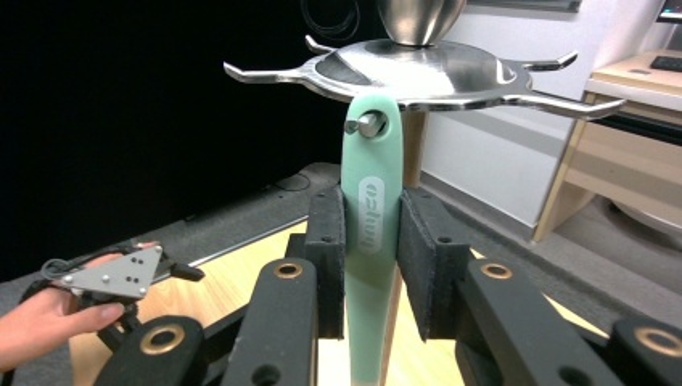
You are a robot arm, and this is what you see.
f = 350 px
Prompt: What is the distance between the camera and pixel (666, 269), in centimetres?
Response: around 141 cm

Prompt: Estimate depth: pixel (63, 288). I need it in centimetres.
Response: around 36 cm

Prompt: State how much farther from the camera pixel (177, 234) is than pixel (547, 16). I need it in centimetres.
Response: around 34 cm

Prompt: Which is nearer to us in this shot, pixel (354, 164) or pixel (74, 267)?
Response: pixel (354, 164)

